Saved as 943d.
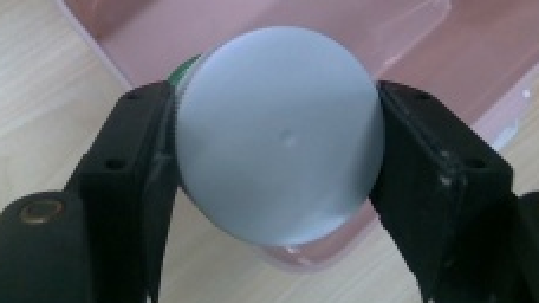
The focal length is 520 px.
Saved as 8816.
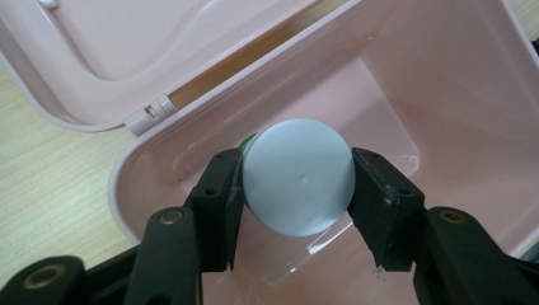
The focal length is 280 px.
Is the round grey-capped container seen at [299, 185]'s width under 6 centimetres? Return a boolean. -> true
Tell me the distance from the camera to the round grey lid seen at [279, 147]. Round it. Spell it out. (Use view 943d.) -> nine centimetres
